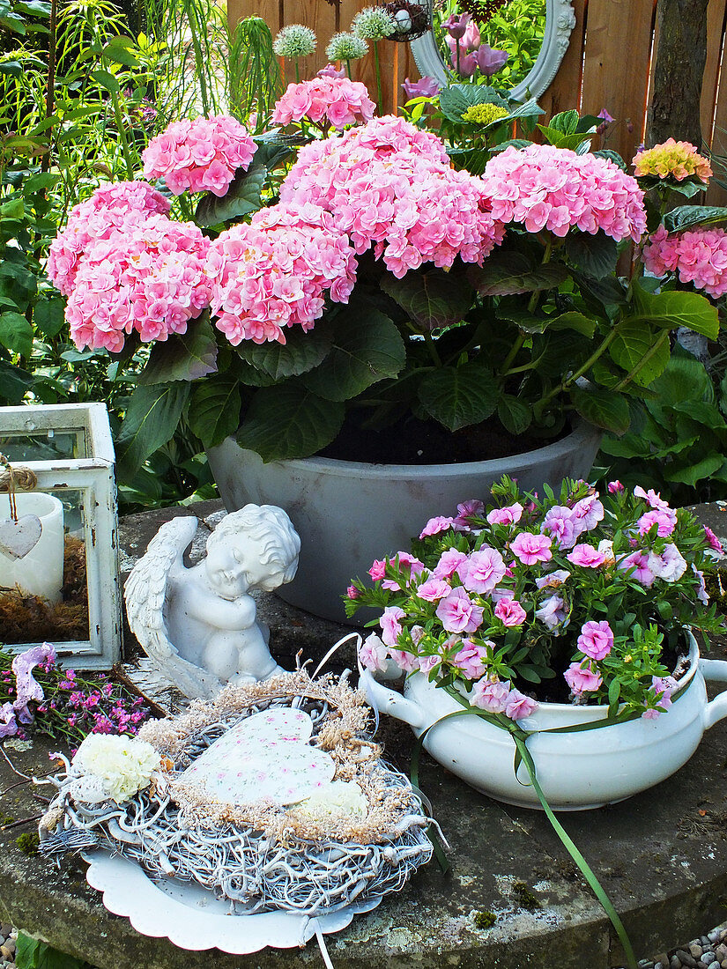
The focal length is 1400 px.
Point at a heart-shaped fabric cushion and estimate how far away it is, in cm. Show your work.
Pixel: (263, 761)
Opposite edges: (181, 778), (323, 751)
Size in pixels = sqrt((323 - 181)^2 + (778 - 751)^2) = 145 px
Real size: about 11.7 cm
Distance = focal length * real size / size in pixels = 1400 * 11.7 / 145 = 113.0 cm
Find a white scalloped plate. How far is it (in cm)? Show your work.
Pixel: (202, 911)
Opposite edges: (88, 882), (338, 931)
Size in pixels = sqrt((338 - 88)^2 + (931 - 882)^2) = 255 px
Real size: about 18.9 cm
Distance = focal length * real size / size in pixels = 1400 * 18.9 / 255 = 103.8 cm
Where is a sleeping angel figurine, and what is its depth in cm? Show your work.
Pixel: (211, 598)
Opposite edges: (168, 679), (262, 505)
Size in pixels = sqrt((262 - 168)^2 + (679 - 505)^2) = 198 px
Real size: about 17.5 cm
Distance = focal length * real size / size in pixels = 1400 * 17.5 / 198 = 123.7 cm
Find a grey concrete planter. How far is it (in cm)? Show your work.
Pixel: (374, 504)
Opposite edges: (229, 510), (592, 461)
Size in pixels = sqrt((592 - 229)^2 + (510 - 461)^2) = 366 px
Real size: about 34.7 cm
Distance = focal length * real size / size in pixels = 1400 * 34.7 / 366 = 132.7 cm
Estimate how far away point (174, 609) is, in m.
1.250
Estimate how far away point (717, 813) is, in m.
1.165
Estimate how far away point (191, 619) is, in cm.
125.5
